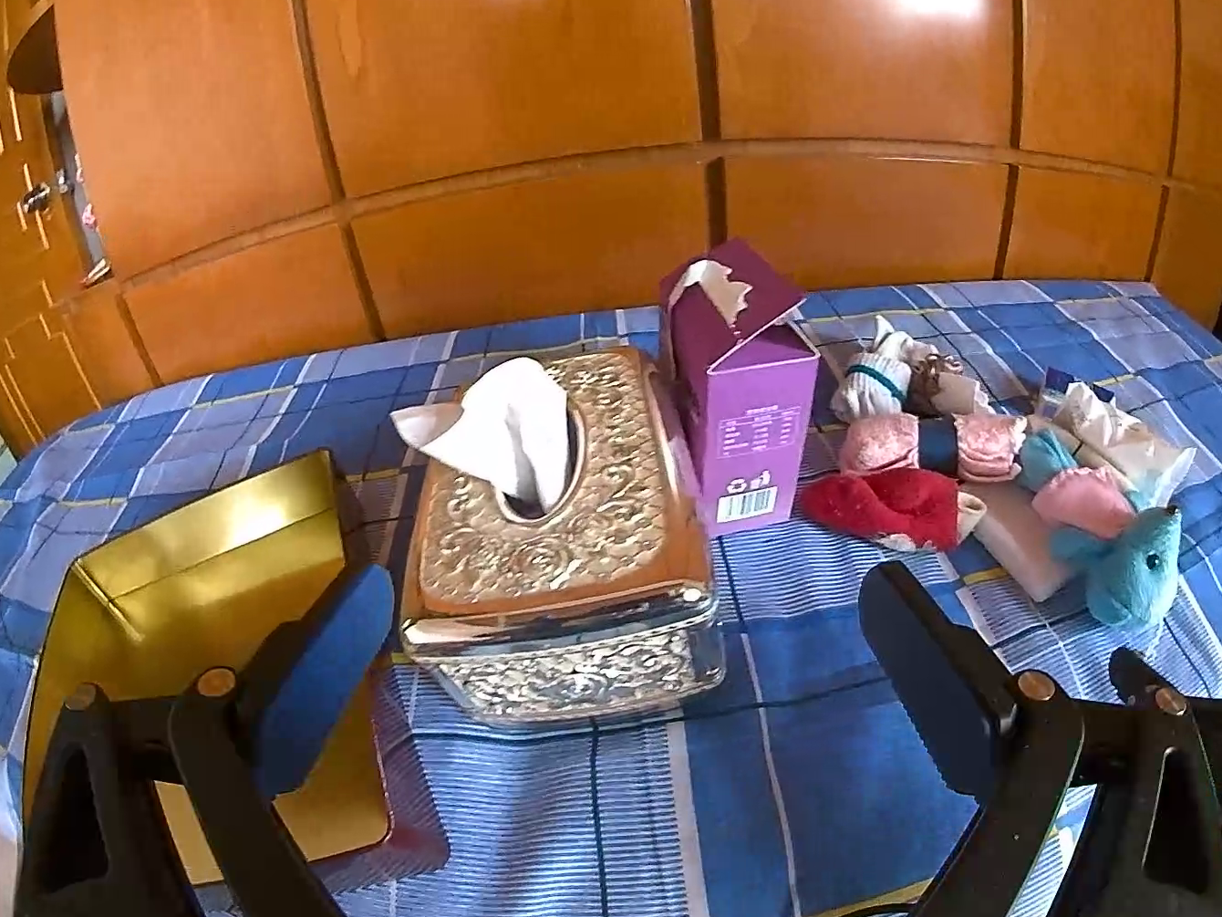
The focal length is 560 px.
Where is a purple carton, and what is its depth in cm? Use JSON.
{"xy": [740, 400], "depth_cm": 26.3}
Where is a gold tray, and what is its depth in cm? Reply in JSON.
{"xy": [201, 582], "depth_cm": 31.2}
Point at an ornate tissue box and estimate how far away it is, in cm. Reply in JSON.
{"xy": [557, 536], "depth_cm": 19.7}
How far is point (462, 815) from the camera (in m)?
0.191
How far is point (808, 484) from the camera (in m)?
0.322
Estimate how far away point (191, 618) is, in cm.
28.7
